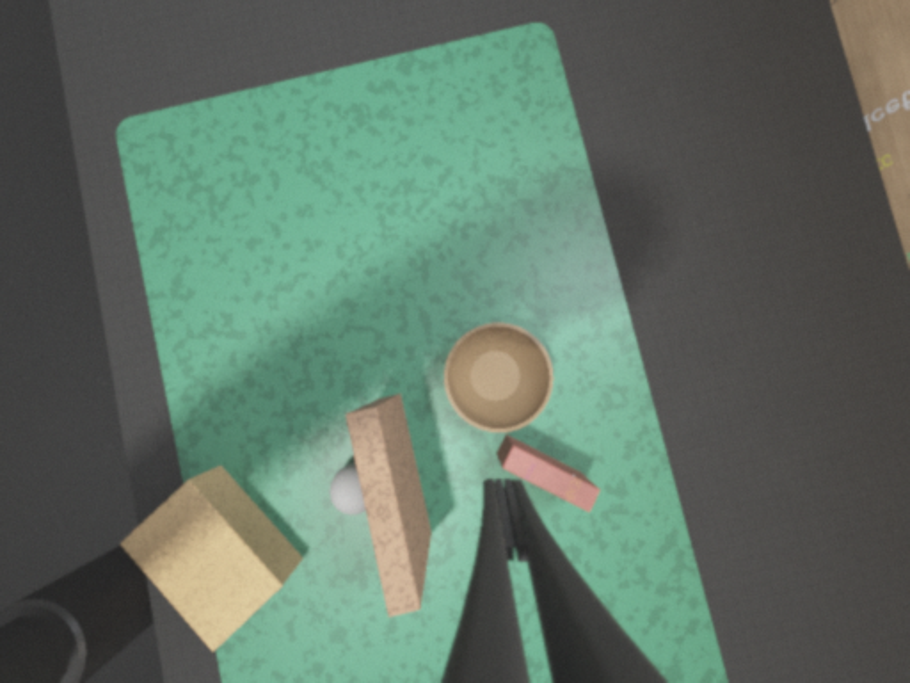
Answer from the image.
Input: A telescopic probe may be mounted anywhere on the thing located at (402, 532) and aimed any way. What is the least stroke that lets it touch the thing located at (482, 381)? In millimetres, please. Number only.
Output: 41
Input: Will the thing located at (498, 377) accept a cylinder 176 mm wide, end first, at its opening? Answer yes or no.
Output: no
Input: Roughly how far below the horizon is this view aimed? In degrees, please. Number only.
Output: 87
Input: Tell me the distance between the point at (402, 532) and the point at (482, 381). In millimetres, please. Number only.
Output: 141
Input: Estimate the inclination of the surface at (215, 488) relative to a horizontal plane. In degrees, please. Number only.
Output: 90
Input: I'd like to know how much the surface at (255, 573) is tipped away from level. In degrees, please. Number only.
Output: 1
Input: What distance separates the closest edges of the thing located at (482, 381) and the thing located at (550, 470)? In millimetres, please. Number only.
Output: 8
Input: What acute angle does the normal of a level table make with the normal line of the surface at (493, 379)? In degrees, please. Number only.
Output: 0
